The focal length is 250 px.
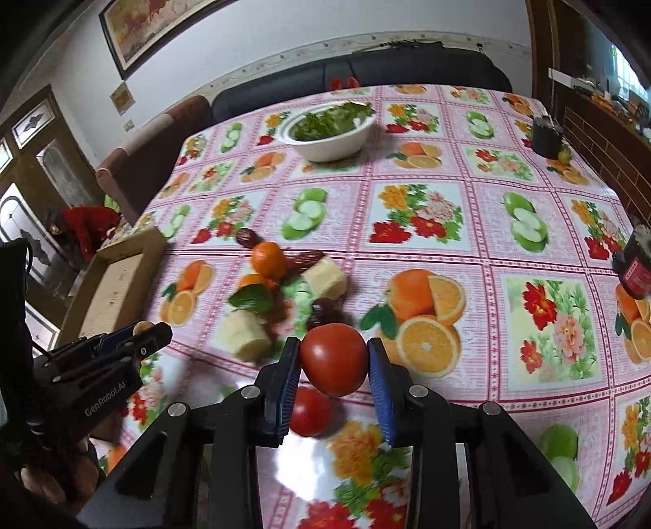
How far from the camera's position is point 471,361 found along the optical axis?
15.0 centimetres

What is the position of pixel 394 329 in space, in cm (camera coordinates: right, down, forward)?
(4.6, 3.7, 18.0)

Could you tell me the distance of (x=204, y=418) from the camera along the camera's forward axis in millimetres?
64

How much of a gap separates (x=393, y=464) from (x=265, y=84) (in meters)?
1.73

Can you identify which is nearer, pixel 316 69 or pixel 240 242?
pixel 240 242

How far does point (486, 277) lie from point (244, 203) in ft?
1.03

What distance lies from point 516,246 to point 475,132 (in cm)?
26.1

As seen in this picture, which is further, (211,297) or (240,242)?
(240,242)

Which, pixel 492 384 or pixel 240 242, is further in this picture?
pixel 240 242

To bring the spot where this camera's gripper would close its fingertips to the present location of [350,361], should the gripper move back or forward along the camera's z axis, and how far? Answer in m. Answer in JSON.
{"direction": "back", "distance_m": 0.022}

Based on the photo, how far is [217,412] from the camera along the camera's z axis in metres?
0.07

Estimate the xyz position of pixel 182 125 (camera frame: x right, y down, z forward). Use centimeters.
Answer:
(-100.8, -104.1, 122.4)

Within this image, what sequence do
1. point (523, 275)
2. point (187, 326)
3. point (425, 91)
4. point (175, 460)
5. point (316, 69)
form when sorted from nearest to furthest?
point (175, 460) → point (523, 275) → point (187, 326) → point (425, 91) → point (316, 69)

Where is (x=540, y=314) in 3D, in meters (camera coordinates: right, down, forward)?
(0.168, 0.028, 0.150)

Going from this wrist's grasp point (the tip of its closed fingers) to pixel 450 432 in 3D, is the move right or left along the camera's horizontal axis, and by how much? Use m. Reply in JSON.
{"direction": "right", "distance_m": 0.031}

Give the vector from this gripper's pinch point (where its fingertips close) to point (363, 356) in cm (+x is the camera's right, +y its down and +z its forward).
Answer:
(1.3, -0.2, -1.8)

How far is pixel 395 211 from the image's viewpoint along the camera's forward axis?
0.25 meters

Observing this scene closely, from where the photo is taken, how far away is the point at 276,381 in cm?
8.1

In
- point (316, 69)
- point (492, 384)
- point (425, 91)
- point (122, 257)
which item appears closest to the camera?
point (492, 384)

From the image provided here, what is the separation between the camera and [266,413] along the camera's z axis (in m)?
0.07

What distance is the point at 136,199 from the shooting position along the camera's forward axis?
105.3cm

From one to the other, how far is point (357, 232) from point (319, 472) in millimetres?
212

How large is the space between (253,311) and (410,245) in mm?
149

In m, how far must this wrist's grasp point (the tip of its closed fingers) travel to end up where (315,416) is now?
0.05

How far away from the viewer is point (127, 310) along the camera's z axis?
22.8 centimetres

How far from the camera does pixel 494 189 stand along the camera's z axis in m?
0.24

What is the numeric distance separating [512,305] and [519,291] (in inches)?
0.66
